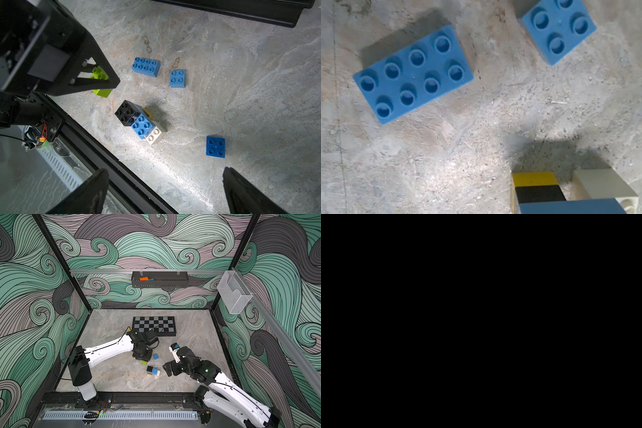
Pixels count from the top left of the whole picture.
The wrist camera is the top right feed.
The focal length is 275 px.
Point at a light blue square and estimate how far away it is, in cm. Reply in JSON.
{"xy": [558, 20], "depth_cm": 15.5}
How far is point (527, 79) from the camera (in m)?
0.185
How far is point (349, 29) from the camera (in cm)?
16.7
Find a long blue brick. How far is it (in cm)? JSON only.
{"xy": [413, 73], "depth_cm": 16.1}
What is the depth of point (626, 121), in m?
0.201
